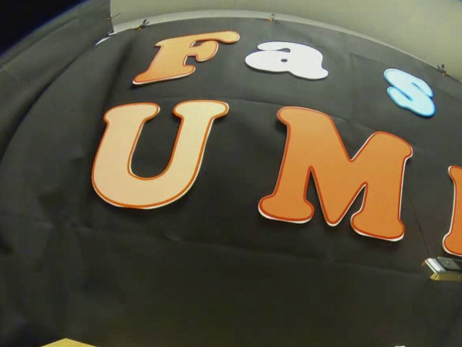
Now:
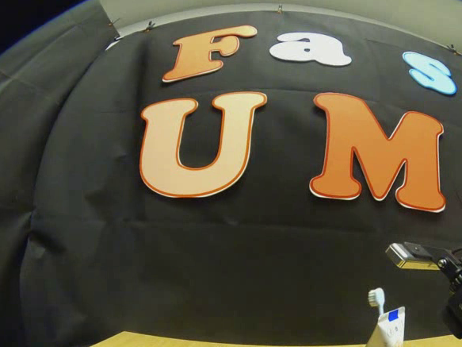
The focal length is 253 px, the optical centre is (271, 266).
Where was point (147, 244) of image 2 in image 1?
[89, 253]
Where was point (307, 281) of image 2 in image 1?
[247, 304]
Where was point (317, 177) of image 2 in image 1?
[268, 197]
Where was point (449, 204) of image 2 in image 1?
[408, 233]
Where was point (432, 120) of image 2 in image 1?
[401, 142]
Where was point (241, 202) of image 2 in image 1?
[186, 218]
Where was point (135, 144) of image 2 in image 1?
[93, 147]
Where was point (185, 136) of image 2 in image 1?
[140, 143]
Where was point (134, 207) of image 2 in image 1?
[82, 212]
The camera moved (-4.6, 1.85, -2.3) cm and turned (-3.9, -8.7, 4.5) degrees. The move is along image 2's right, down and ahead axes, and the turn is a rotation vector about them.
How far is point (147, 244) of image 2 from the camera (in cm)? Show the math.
Same point in image 1: (89, 253)
Lens distortion: too large to triangulate
Estimated depth ≈ 54.4 cm
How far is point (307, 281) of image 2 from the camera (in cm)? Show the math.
Same point in image 1: (247, 304)
Lens distortion: too large to triangulate
Estimated depth ≈ 57.8 cm
